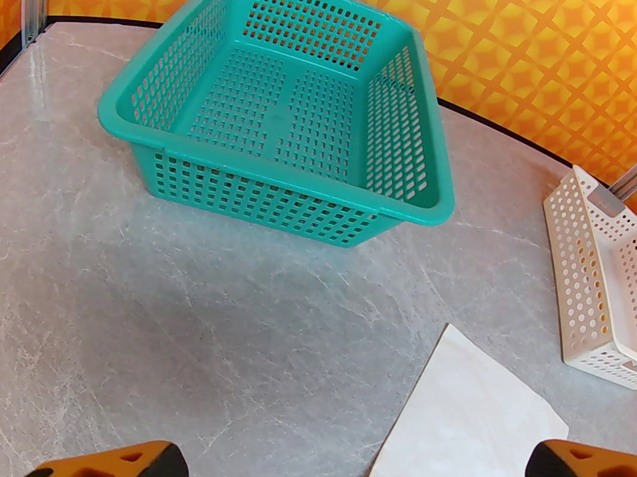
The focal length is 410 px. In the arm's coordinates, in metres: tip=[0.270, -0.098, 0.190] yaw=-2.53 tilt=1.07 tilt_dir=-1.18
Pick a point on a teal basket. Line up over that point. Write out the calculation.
Teal basket: pixel (272, 118)
Spot straight below the gripper: (224, 467)
Error right in the picture ≈ 0.004 m
Error up in the picture ≈ 0.339 m
Picture right, in the arm's axes = (cos(yaw), sin(yaw)) = (cos(-2.53), sin(-2.53)) = (-0.819, -0.574)
Picture up, in the arm's axes = (-sin(yaw), cos(yaw)) = (0.574, -0.819)
Move = error right × picture right + error up × picture up = 0.004 × (-0.819, -0.574) + 0.339 × (0.574, -0.819) = (0.191, -0.280) m
New position = tip + move = (0.270, -0.098) + (0.191, -0.280) = (0.461, -0.378) m
Distance to move = √(0.191² + (-0.280)²) = 0.339 m
Lined up before the move (within 0.02 m)? 0.339 ≥ 0.02, so no
